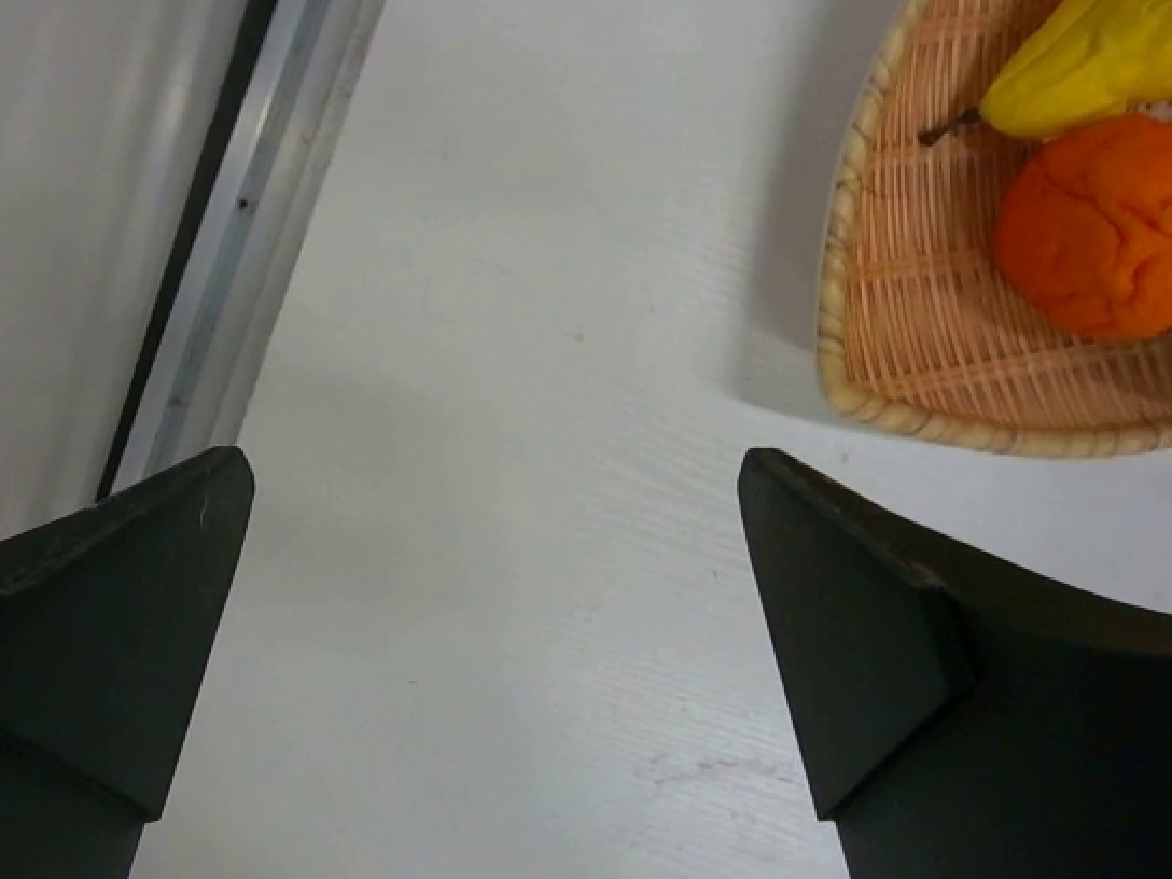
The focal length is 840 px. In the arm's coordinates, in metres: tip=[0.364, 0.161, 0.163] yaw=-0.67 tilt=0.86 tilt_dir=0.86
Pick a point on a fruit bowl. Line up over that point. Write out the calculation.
Fruit bowl: at (933, 352)
Spot straight below the gripper: (489, 413)
Offset right in the image ~ 0.148 m
Offset up in the image ~ 0.021 m
Image right, in the arm's axes = (cos(yaw), sin(yaw)) = (cos(-0.67), sin(-0.67)) = (0.784, -0.621)
Image up, in the arm's axes = (-sin(yaw), cos(yaw)) = (0.621, 0.784)
Move = offset right * image right + offset up * image up = 0.148 * (0.784, -0.621) + 0.021 * (0.621, 0.784) = (0.129, -0.075) m
Target = tip + move = (0.364, 0.161) + (0.129, -0.075) = (0.493, 0.086) m
Length of the move = sqrt(0.129**2 + (-0.075)**2) = 0.149 m
Lined up already (within 0.02 m)? 0.149 >= 0.02, so no
